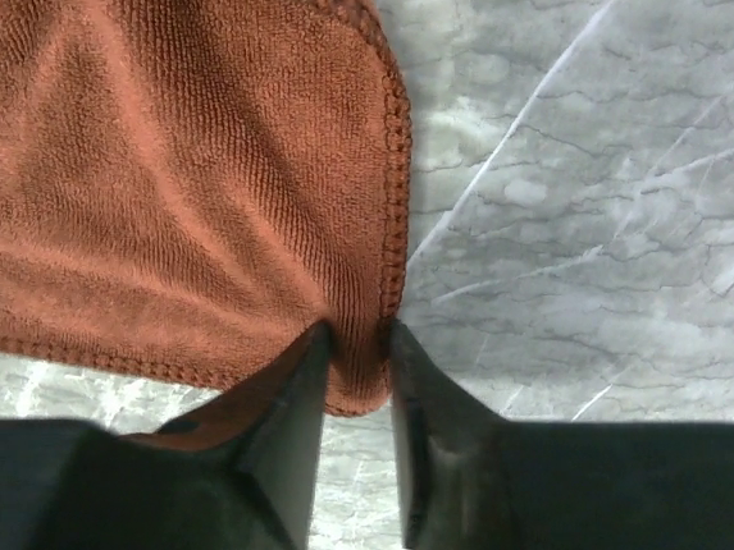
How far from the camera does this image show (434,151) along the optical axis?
12.0 cm

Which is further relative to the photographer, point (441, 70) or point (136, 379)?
point (136, 379)

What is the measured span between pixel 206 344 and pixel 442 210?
81 mm

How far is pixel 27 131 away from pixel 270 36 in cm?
6.5

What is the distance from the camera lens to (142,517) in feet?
0.136

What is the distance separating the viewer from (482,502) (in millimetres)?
35

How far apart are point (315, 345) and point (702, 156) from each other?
10.2cm

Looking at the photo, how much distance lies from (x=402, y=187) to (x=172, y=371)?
0.095 meters

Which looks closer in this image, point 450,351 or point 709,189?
point 709,189

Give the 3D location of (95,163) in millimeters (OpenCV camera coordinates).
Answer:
(-67, -28, 125)

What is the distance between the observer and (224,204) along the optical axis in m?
0.125

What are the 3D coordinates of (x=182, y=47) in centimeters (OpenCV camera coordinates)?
(-3.9, -4.9, 10.7)

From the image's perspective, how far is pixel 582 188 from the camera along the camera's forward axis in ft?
0.399

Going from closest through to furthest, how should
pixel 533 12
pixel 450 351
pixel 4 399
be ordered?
pixel 533 12 → pixel 450 351 → pixel 4 399

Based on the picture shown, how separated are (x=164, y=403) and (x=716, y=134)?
7.07 inches

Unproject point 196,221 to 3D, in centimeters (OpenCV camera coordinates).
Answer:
(-4.3, -1.4, 12.8)

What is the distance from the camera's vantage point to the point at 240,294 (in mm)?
139

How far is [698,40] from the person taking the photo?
102mm

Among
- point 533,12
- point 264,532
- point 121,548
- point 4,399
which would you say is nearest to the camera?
point 121,548

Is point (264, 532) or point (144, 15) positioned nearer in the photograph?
point (264, 532)

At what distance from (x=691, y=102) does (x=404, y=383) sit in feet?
0.290

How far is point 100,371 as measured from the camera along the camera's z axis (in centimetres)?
16.2

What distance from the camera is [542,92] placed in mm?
111
